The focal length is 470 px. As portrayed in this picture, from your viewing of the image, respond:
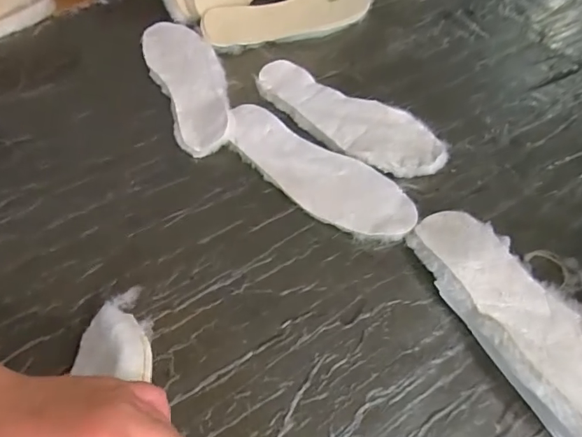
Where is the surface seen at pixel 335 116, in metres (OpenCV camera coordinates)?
(0.057, -0.132, 0.608)

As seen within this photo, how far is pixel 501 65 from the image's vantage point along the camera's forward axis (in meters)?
0.695

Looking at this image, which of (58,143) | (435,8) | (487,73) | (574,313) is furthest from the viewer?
(435,8)

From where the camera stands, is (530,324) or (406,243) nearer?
(530,324)

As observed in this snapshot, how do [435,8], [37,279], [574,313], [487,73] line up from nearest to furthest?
1. [574,313]
2. [37,279]
3. [487,73]
4. [435,8]

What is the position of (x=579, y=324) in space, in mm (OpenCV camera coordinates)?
(256, 94, 418)

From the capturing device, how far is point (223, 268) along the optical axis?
1.587 ft

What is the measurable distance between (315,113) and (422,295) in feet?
0.913

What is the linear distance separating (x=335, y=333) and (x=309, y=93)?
338 millimetres

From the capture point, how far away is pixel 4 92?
64.4 cm

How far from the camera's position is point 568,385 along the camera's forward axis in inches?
15.44

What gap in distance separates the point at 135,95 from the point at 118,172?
14.4 centimetres

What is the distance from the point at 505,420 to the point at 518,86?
1.546ft

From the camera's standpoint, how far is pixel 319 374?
0.420 m

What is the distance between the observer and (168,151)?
0.580 metres

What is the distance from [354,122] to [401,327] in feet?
0.891

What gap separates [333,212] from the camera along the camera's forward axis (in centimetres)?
51.3

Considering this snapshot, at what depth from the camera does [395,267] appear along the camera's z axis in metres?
0.488

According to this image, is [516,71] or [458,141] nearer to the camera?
[458,141]

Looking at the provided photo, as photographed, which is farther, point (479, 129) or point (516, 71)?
point (516, 71)

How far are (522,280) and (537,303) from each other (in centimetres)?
2.5

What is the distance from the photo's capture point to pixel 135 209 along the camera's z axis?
1.730ft

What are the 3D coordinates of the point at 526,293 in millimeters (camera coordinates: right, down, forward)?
(220, 70, 439)
